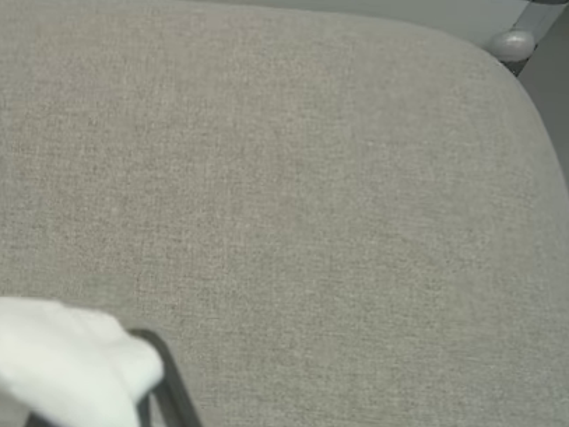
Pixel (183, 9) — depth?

About 47 cm.

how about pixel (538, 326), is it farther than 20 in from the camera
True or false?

False.

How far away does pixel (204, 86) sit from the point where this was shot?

About 41 cm.

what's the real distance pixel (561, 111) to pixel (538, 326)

About 77 cm.

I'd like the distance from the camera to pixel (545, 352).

About 38 cm.

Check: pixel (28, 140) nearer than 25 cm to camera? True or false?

False.

